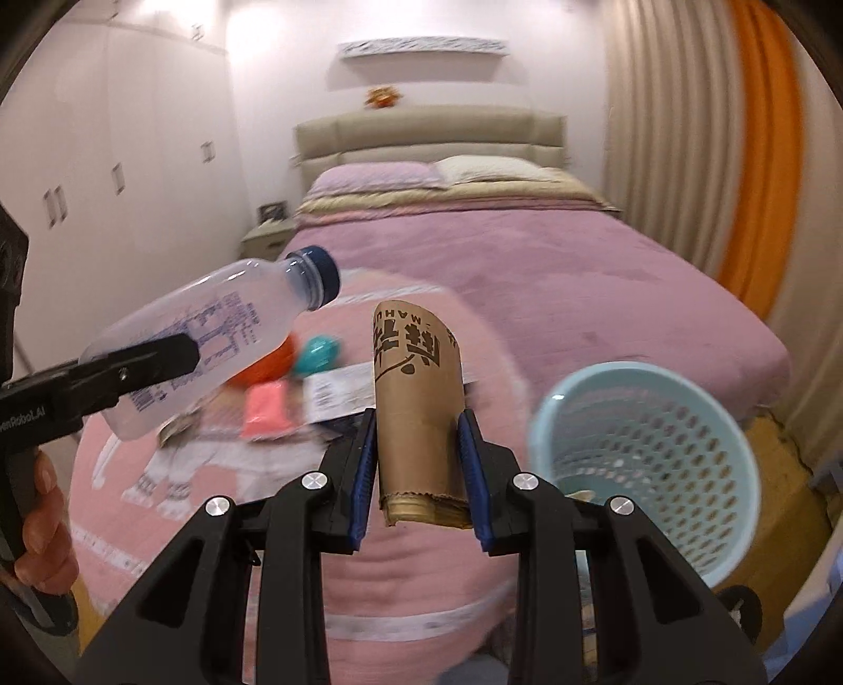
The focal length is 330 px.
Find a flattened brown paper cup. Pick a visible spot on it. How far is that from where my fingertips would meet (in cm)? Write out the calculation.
Where the fingertips would meet: pixel (424, 432), depth: about 12.9 cm
Flattened brown paper cup: pixel (419, 417), depth: about 10.4 cm
Forward = object depth - fingertip depth = 10.4 - 12.9 = -2.5 cm
Right of the fingertips: about -0.2 cm
Down from the fingertips: about -1.2 cm
Straight-line distance = sqrt(forward^2 + right^2 + down^2) = sqrt((-2.5)^2 + (-0.2)^2 + (-1.2)^2) = 2.8 cm
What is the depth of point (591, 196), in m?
1.545
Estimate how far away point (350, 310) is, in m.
0.402
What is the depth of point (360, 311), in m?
0.400
